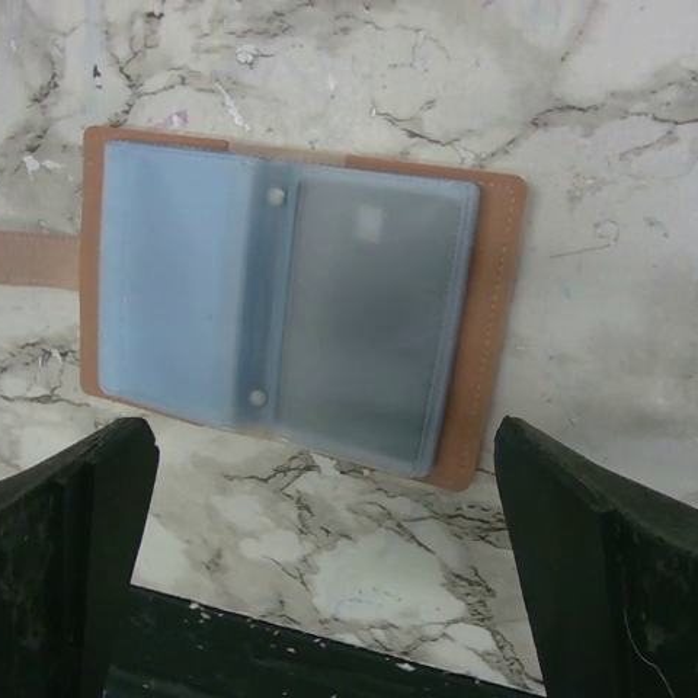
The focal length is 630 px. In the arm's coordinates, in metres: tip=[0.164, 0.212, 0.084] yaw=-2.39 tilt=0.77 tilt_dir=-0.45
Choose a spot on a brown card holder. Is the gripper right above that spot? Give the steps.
Brown card holder: pixel (7, 258)
Where the gripper would land: (391, 381)
Error right in the image ≈ -0.162 m
Error up in the image ≈ 0.041 m
Image right, in the arm's axes = (cos(yaw), sin(yaw)) = (cos(-2.39), sin(-2.39)) = (-0.731, -0.683)
Image up, in the arm's axes = (-sin(yaw), cos(yaw)) = (0.683, -0.731)
Move = error right · image right + error up · image up = -0.162 · (-0.731, -0.683) + 0.041 · (0.683, -0.731) = (0.146, 0.081) m
New position = tip + move = (0.164, 0.212) + (0.146, 0.081) = (0.310, 0.293) m
Distance to move = √(0.146² + 0.081²) = 0.167 m
Lined up (within 0.02 m)? 0.167 ≥ 0.02, so no
